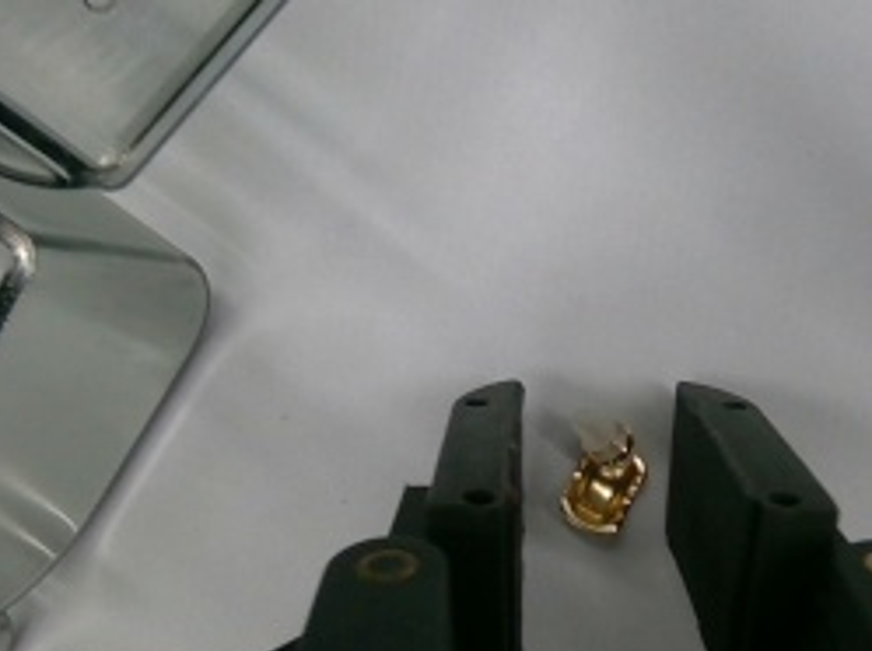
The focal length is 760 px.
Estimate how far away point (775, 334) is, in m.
0.108
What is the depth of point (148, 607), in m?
0.119
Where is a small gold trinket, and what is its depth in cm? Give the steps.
Position in the image: (611, 470)
Endpoints: (591, 529), (621, 424)
Apparent span = √((621 - 591)² + (529 - 424)²) = 109 px
Physical span ≈ 1.6 cm
Distance = focal length × physical span / apparent span = 760 × 1.6 / 109 = 11.2 cm
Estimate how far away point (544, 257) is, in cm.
10.8
